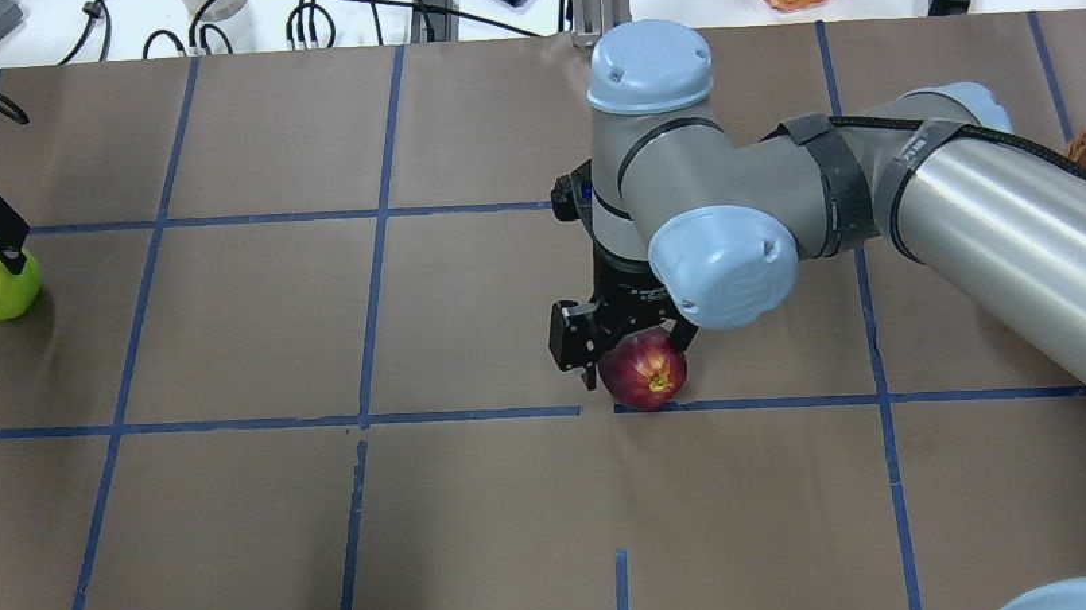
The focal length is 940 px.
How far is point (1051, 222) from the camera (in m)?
0.423
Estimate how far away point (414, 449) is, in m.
0.877
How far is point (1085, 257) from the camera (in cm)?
40.1
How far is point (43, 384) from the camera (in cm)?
93.5
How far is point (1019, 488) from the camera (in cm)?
83.2
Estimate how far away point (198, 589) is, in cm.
83.3
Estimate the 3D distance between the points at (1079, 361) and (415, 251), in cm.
71.0
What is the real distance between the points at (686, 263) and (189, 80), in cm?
83.3
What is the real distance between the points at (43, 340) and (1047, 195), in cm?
92.4
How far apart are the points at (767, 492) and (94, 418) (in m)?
0.644
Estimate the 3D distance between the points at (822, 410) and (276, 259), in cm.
57.7
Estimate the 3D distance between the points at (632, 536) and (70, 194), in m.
0.733
